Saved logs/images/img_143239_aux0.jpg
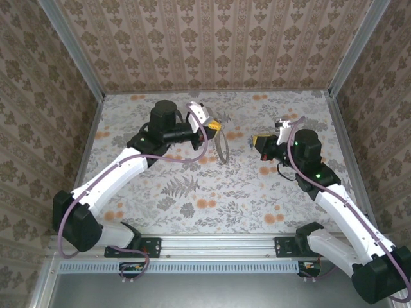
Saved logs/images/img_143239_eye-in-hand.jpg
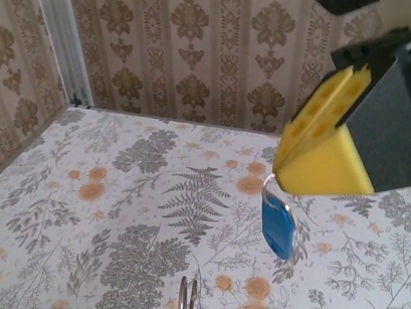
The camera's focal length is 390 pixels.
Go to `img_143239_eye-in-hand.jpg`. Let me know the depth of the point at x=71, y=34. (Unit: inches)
30 in

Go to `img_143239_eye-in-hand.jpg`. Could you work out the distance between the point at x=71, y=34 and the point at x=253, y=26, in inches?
14 in

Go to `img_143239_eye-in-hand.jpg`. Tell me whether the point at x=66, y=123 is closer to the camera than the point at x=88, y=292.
No

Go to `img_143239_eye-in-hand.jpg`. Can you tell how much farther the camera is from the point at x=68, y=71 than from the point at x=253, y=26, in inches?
5 in

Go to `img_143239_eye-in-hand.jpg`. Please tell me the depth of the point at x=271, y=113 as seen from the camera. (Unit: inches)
30 in

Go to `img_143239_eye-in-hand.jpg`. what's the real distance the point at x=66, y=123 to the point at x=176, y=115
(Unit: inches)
9 in

